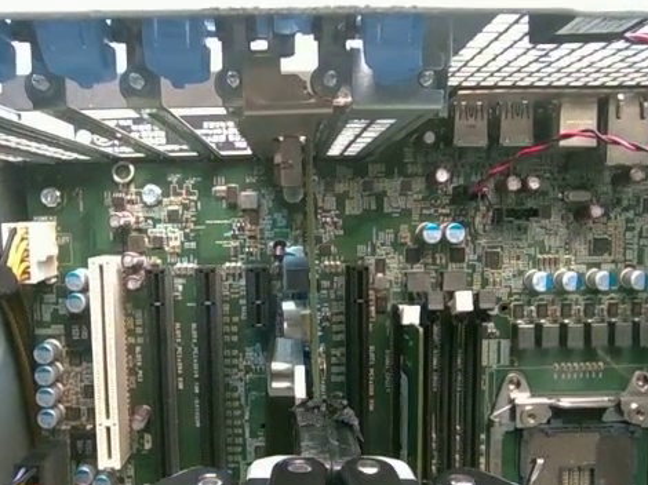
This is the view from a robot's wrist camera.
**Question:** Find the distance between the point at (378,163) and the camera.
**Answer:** Around 22.6cm.

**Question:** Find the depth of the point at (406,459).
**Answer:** Around 21.7cm.

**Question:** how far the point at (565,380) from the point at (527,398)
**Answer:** Around 1.9cm.

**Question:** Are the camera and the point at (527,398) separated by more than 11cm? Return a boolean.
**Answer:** True

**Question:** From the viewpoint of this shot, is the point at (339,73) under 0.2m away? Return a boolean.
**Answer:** True

